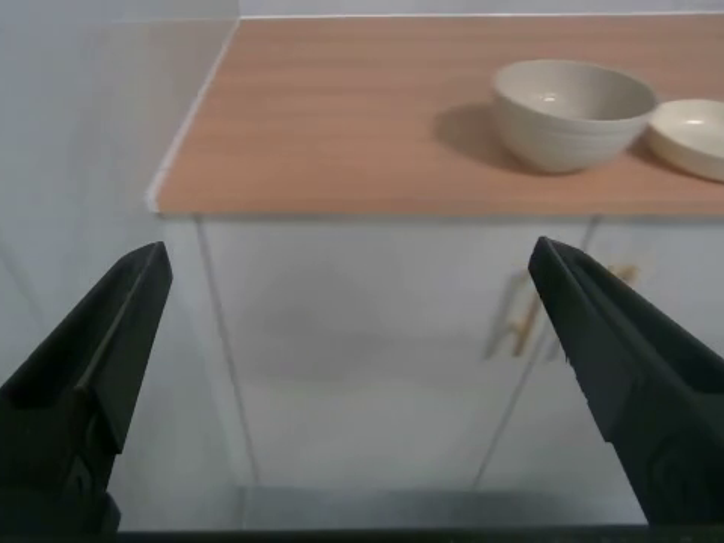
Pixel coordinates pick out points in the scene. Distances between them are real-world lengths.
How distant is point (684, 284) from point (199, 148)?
0.519 m

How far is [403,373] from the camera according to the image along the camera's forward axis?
2.083 ft

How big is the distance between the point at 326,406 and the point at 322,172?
36.3cm

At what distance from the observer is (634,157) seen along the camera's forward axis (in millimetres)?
501

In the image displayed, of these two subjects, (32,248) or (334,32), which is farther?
(334,32)

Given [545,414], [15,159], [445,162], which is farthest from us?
[545,414]

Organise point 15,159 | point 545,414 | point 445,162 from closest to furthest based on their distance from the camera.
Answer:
point 15,159
point 445,162
point 545,414

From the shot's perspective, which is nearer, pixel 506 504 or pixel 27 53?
pixel 27 53

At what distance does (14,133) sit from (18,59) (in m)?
0.035

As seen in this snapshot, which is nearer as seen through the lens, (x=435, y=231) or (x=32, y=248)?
(x=32, y=248)

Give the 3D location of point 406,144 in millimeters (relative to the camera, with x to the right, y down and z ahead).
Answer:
(43, -126, 494)

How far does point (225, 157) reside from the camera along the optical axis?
1.476 ft

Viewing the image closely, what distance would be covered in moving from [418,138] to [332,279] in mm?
168

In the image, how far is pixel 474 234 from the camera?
479 mm

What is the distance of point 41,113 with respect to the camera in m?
0.235

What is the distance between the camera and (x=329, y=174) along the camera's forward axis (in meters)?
0.443

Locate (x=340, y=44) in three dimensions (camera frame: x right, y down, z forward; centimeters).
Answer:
(-3.3, -33.1, 72.1)

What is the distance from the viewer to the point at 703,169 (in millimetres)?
473

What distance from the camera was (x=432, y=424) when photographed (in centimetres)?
74.1

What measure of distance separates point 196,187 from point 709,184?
0.456m

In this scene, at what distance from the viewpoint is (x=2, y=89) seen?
20.7 cm

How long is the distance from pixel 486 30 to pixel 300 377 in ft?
1.986

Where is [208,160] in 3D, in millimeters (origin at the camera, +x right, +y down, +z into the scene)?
(-142, -103, 445)
